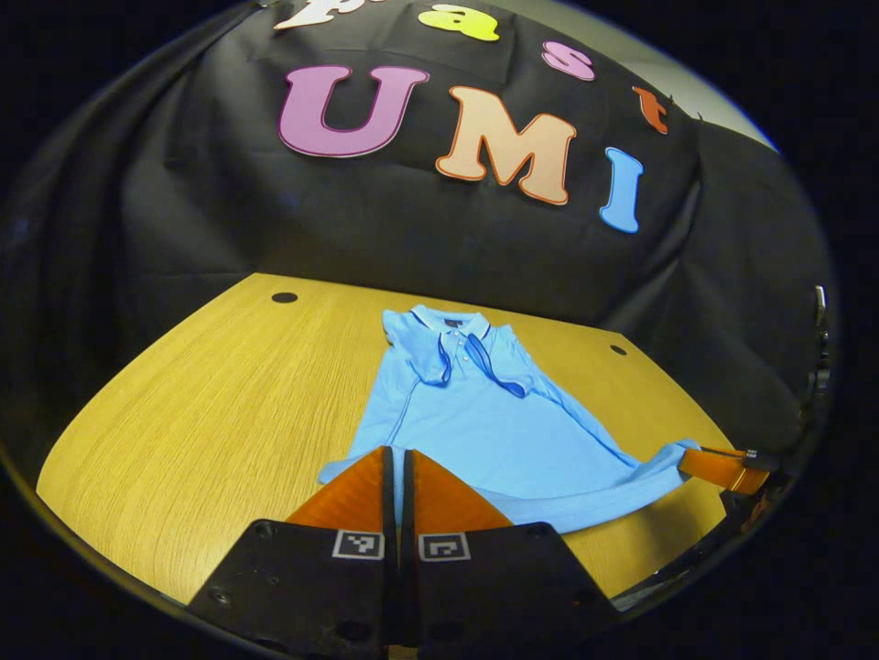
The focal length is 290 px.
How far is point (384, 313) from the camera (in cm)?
53.0
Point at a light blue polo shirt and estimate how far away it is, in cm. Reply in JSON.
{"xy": [466, 404], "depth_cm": 35.2}
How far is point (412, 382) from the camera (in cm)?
37.3
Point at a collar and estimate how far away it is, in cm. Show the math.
Pixel: (438, 317)
Opposite edges: (414, 316), (489, 327)
Apparent size = √((489 − 414)² + (327 − 316)²) = 76 px
True size ≈ 14.8 cm
Distance from the camera = focal length × true size / apparent size = 290 × 14.8 / 76 = 56.5 cm
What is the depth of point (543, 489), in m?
0.236
